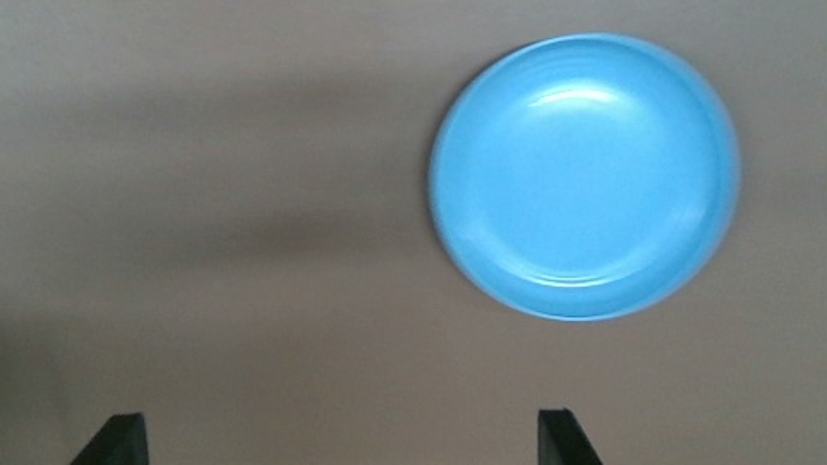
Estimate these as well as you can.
- As the gripper's camera sees it, which way, up or down, to aim at the blue plate seen at [585, 177]?
- Up
- Is the blue plate seen at [585, 177] to the gripper's left or to its right?
- Right
- how far is the blue plate seen at [585, 177] in front of gripper along the direction its pointing
- 30.0 centimeters
